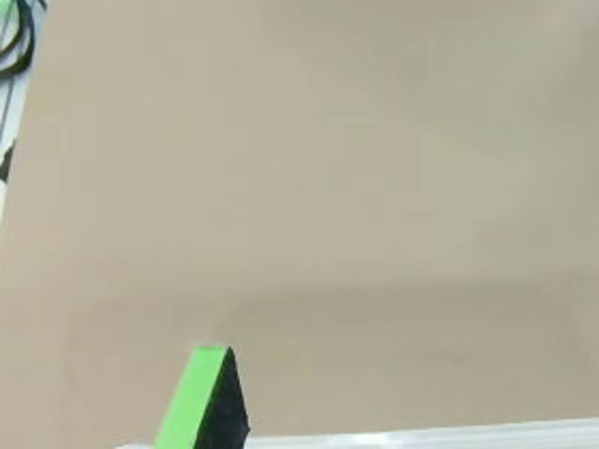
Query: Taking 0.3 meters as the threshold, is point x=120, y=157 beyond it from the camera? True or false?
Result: True.
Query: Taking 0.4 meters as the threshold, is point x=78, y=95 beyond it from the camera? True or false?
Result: True.
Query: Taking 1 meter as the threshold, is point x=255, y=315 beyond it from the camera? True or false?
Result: False.
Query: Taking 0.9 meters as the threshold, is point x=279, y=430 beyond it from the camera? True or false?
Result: False.
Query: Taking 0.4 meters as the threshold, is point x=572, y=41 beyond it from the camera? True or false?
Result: True.
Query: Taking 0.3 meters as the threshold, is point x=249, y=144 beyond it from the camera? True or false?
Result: True.
